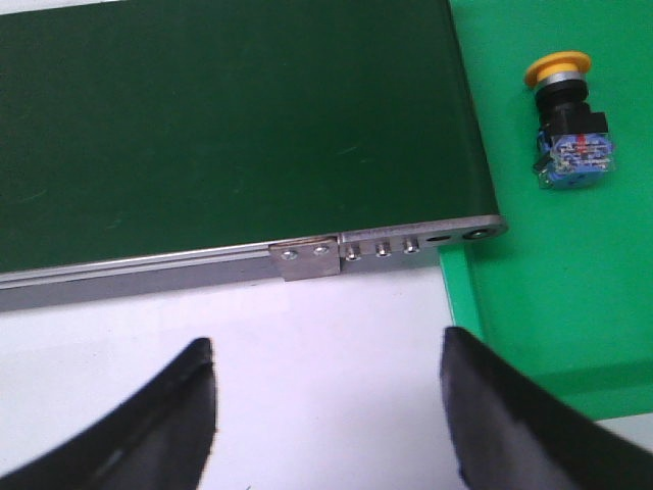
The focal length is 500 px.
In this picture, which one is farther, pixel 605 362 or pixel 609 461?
pixel 605 362

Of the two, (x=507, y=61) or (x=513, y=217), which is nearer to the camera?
(x=513, y=217)

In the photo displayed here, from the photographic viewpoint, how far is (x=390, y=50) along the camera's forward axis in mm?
264

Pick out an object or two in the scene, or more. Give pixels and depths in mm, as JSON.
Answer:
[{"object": "button", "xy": [570, 121], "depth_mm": 291}, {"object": "bright green tray", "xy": [531, 338], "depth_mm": 287}, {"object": "conveyor belt", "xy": [225, 134], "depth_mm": 252}, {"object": "white tabletop", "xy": [327, 327], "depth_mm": 293}]

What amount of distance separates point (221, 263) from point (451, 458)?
0.16 m

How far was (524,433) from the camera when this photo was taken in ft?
0.28

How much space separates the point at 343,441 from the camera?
0.27 m

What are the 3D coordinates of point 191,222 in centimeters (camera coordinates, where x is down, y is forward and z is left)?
(-0.5, 23.9, 6.3)

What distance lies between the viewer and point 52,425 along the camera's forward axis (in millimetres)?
281

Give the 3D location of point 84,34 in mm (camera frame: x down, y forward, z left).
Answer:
(-106, 270, 128)

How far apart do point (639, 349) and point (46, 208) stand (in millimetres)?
321

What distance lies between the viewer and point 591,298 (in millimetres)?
293

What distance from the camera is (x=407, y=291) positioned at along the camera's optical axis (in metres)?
0.30

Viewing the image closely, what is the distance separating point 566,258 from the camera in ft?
0.98

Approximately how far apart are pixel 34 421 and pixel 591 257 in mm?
333

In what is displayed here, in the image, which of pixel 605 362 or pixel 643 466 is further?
pixel 605 362

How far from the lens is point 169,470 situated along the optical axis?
97 millimetres

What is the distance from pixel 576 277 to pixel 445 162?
120 millimetres
